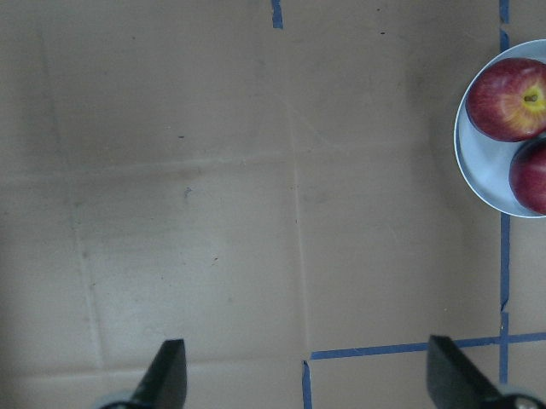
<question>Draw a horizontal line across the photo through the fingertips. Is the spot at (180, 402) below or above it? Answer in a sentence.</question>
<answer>The spot at (180, 402) appears below the fingertips in the photo.</answer>
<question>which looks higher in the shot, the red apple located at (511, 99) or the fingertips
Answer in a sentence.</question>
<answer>The red apple located at (511, 99) is higher in the shot.</answer>
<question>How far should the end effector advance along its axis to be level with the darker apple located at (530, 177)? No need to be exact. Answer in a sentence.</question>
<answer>The forward offset of the darker apple located at (530, 177) from the gripper's fingertips along the tool axis is 24 cm.</answer>
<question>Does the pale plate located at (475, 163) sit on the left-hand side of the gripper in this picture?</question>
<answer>No.</answer>
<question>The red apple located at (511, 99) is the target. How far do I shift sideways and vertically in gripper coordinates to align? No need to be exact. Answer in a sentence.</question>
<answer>The in-plane displacement from the gripper axis to the red apple located at (511, 99) amounts to 20 cm right and 13 cm up.</answer>
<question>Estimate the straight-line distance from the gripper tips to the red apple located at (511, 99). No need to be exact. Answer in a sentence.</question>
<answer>The red apple located at (511, 99) sits 32 cm from the gripper's fingertips.</answer>
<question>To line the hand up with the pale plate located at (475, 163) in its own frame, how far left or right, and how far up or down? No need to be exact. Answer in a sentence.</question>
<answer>To center the pale plate located at (475, 163) on the tool axis, the gripper moves 21 cm right and 7 cm up.</answer>
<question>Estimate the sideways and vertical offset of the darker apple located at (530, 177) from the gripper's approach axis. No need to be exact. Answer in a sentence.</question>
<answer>The alignment correction needed for the darker apple located at (530, 177) in the gripper frame is 24 cm right and 6 cm up.</answer>
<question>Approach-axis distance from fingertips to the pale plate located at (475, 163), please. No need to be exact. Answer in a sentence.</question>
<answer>The approach-axis offset between the TCP and the pale plate located at (475, 163) is 28 cm.</answer>
